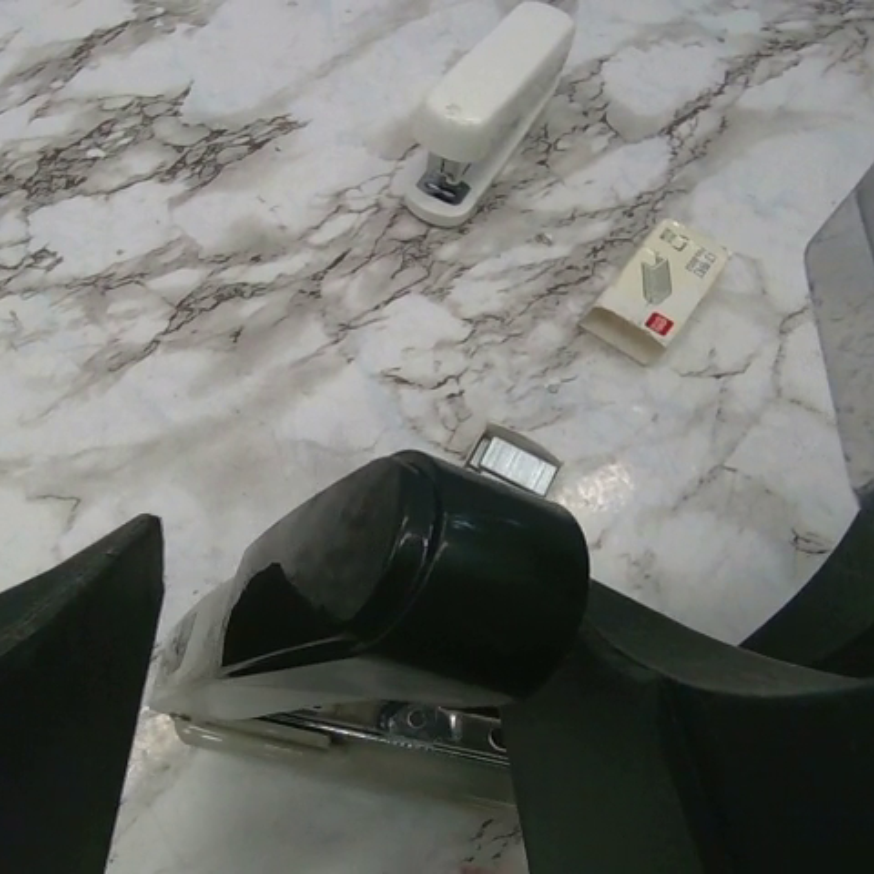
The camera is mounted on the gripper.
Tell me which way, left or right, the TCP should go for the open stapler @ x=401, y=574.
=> right
